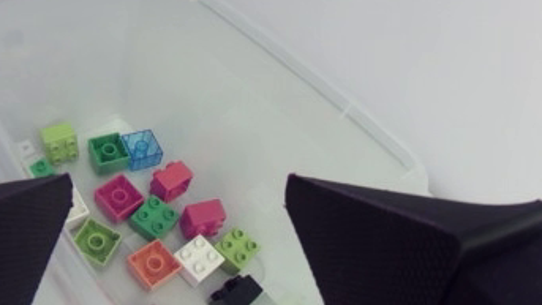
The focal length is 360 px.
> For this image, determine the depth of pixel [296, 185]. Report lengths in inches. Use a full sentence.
From where the picture was taken, pixel [296, 185] is about 4.2 in away.
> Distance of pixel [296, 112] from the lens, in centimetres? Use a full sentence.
In camera coordinates, pixel [296, 112] has a depth of 24.3 cm.
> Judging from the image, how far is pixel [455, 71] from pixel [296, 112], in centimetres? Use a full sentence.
The distance separating pixel [455, 71] and pixel [296, 112] is roughly 29.1 cm.
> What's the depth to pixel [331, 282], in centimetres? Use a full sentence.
Pixel [331, 282] appears at a camera distance of 8.7 cm.
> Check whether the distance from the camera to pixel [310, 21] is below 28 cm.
No
